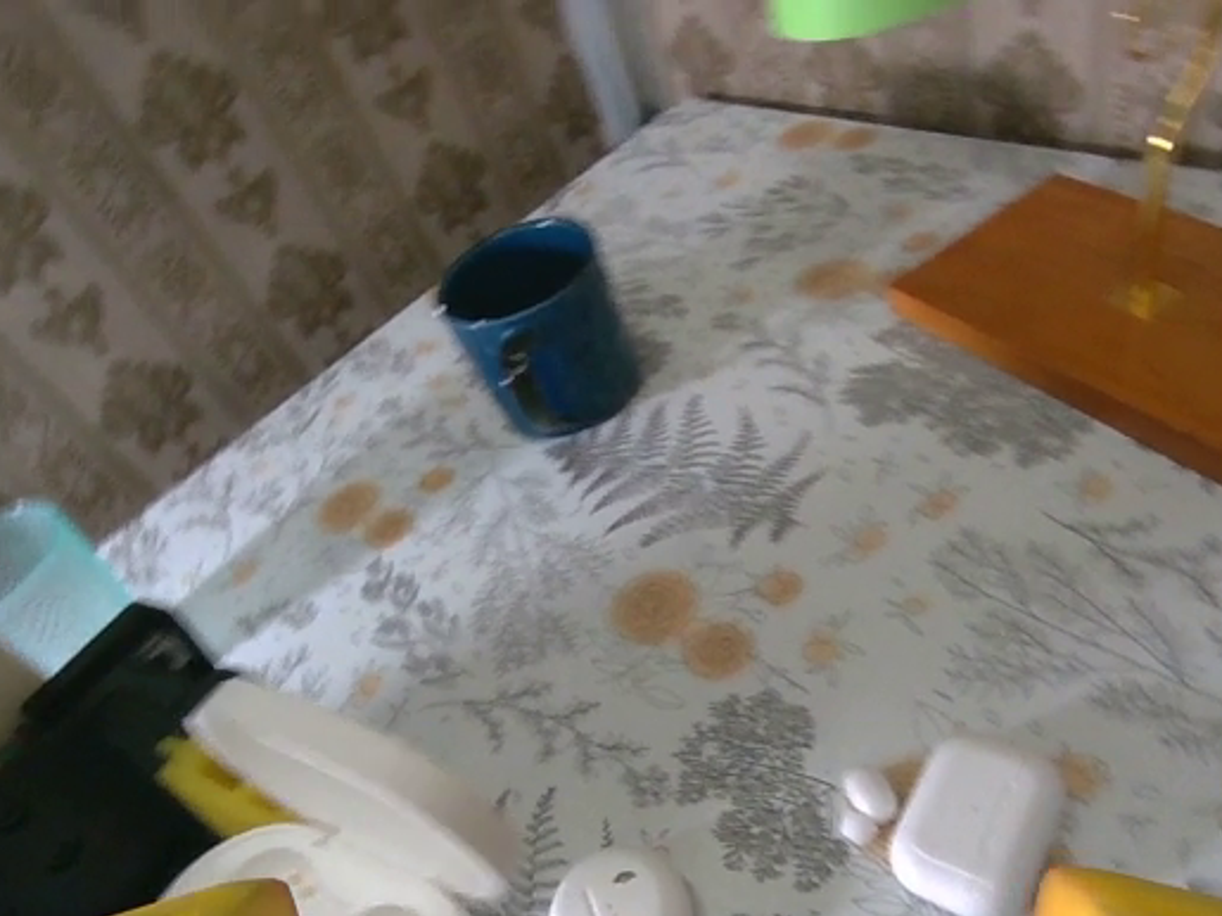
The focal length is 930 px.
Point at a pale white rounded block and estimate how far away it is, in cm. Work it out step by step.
Location: (974, 836)
Endpoints: (944, 907), (1013, 748)
Apparent span = √((1013 - 944)² + (907 - 748)²) = 173 px
True span ≈ 5.6 cm
Distance = focal length × true span / apparent span = 930 × 5.6 / 173 = 30.1 cm
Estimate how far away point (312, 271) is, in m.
0.689
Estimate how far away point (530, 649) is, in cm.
42.2
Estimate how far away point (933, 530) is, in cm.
39.6
